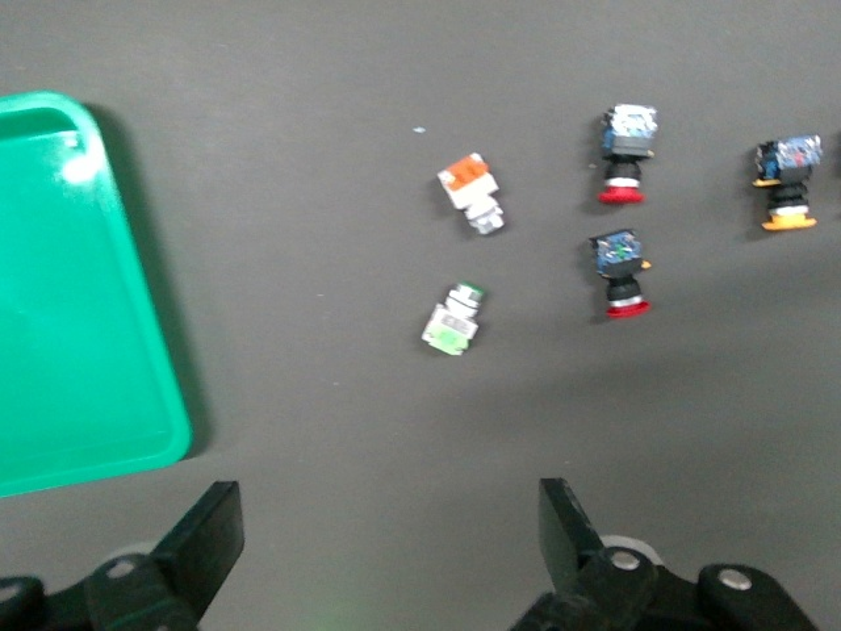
Seen from the camera, the green tray near (133, 447) lies at a depth of 48.0 centimetres.
In the left-right direction, the green tray near (133, 447) is displaced from the claw by 26.7 centimetres left.
